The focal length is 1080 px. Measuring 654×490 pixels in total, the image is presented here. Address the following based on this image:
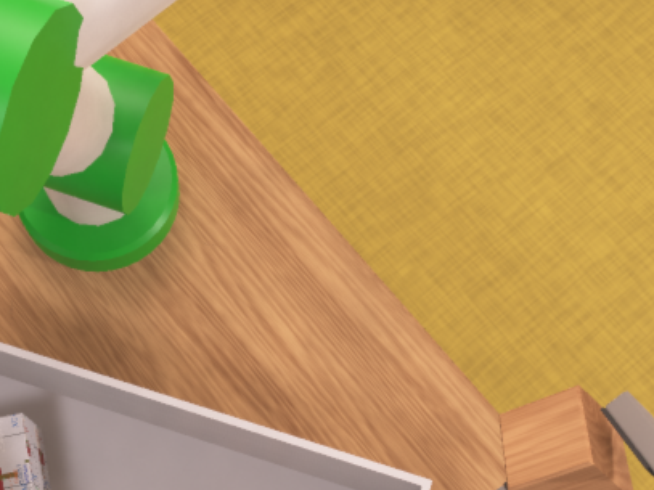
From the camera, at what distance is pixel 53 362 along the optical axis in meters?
0.602

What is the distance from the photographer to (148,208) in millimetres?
724

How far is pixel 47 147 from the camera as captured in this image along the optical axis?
0.435 m

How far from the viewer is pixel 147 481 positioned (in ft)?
2.299

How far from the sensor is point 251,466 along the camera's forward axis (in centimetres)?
71.0

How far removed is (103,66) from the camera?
609 mm

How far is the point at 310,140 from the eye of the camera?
1.488 metres

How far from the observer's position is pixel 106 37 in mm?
446
